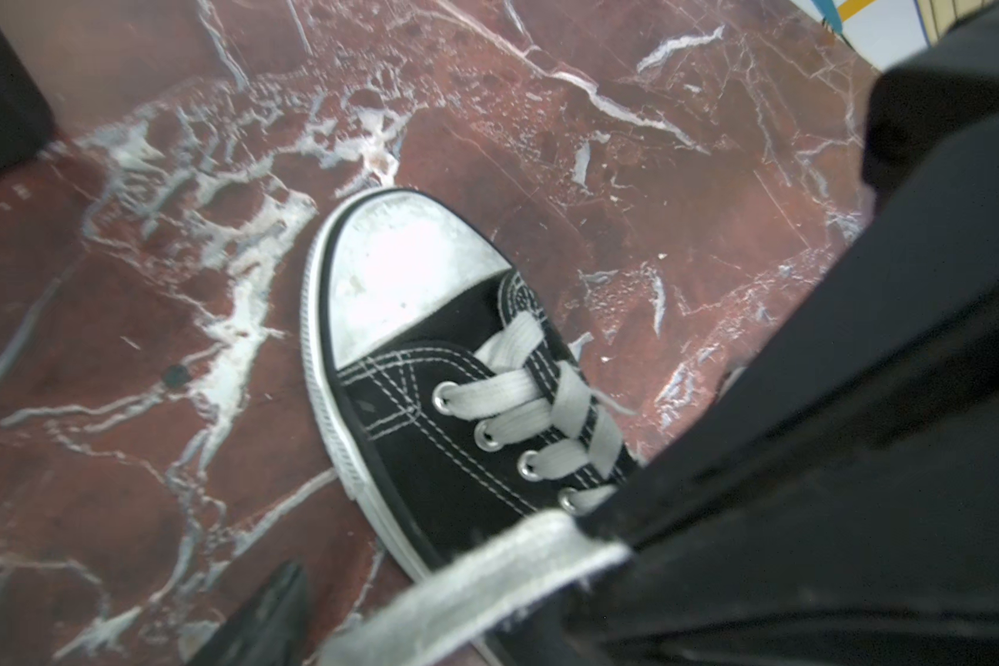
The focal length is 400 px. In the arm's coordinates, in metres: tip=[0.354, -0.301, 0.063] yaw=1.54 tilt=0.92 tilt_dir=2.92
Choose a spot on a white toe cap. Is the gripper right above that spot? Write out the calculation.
White toe cap: pixel (401, 274)
Going straight down, the gripper lands at: (439, 569)
Gap right in the image ≈ -0.017 m
Gap up in the image ≈ 0.080 m
Image right, in the arm's axes = (cos(yaw), sin(yaw)) = (cos(1.54), sin(1.54)) = (0.031, 1.000)
Image up, in the arm's axes = (-sin(yaw), cos(yaw)) = (-1.000, 0.031)
Move = gap right × image right + gap up × image up = -0.017 × (0.031, 1.000) + 0.080 × (-1.000, 0.031) = (-0.081, -0.015) m
Goal = tip + move = (0.354, -0.301) + (-0.081, -0.015) = (0.273, -0.316) m
Length of the move = √((-0.081)² + (-0.015)²) = 0.082 m
Lined up (within 0.02 m)? 0.082 ≥ 0.02, so no
